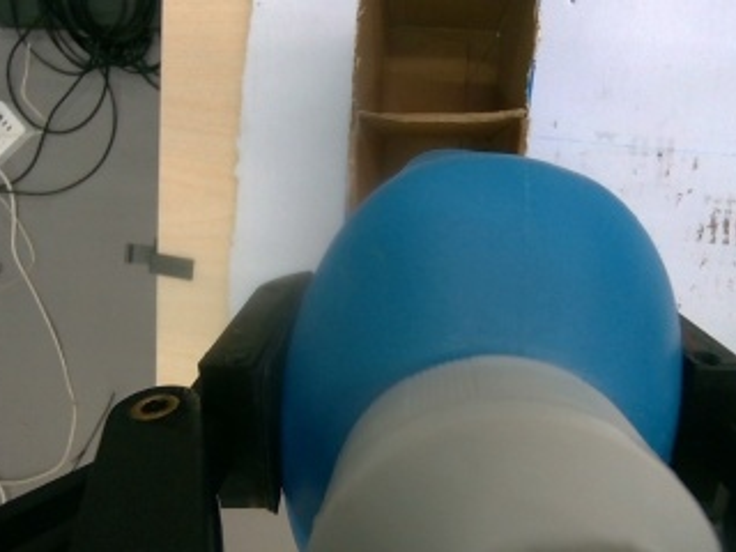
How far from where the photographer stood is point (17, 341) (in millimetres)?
1306

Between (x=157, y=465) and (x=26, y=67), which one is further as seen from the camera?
(x=26, y=67)

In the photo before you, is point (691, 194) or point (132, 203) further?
point (132, 203)

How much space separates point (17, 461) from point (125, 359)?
43.5 centimetres

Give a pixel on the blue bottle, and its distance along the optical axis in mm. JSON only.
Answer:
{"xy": [486, 300], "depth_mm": 68}

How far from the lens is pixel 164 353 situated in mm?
529

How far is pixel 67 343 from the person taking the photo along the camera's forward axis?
4.221ft

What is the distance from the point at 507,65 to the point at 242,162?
0.817 ft

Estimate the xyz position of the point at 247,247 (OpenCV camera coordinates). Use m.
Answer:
(-0.114, -0.027, 0.483)

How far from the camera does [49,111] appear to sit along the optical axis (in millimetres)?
1209

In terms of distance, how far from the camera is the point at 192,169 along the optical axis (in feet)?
1.611

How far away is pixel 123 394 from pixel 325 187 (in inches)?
42.00

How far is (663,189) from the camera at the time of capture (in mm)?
420

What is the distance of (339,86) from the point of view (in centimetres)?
44.6

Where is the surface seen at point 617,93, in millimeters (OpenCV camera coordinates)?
(214, -157, 413)

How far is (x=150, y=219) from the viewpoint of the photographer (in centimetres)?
121.5

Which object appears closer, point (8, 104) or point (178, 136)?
point (178, 136)

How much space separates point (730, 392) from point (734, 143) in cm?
44.7
